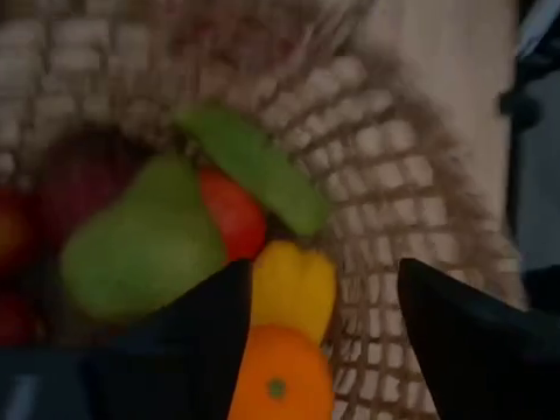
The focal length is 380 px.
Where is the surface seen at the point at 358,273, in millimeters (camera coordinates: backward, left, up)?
(-286, -60, -49)

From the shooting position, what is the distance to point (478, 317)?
68 mm

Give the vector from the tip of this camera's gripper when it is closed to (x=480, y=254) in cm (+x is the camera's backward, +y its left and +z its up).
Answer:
(-7.2, -8.4, -0.2)

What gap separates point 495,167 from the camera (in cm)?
41.6

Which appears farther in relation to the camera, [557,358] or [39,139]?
[39,139]

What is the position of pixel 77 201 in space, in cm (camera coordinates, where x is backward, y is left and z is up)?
(-23.2, 12.1, 0.5)

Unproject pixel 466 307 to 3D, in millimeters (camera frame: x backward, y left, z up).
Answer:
(-72, -37, -19)

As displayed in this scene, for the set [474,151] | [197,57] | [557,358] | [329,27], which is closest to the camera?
[557,358]

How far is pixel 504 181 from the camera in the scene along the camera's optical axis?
417mm

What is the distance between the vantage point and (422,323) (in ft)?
0.29

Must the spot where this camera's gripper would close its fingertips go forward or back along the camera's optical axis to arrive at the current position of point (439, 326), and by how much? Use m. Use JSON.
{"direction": "back", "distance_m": 0.028}

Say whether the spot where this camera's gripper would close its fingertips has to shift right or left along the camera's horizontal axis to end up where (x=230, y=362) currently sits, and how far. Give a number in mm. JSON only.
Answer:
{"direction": "left", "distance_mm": 26}

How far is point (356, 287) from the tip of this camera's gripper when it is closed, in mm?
187

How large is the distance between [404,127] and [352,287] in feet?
0.48

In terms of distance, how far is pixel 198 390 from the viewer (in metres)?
0.06

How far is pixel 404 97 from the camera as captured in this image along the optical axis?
170 mm

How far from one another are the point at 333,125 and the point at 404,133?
2.19 inches

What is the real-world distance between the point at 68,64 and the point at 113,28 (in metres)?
0.04

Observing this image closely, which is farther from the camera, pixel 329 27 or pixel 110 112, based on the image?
pixel 110 112

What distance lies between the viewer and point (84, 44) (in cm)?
20.7

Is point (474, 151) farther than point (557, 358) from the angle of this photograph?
Yes

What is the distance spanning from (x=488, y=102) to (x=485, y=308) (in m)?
0.43

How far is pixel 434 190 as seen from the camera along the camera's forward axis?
7.63 inches

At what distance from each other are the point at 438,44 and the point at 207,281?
1.400 feet

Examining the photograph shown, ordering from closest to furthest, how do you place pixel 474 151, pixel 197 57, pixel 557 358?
pixel 557 358 < pixel 197 57 < pixel 474 151

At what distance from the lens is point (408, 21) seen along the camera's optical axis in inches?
15.94

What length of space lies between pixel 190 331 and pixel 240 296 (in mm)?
24
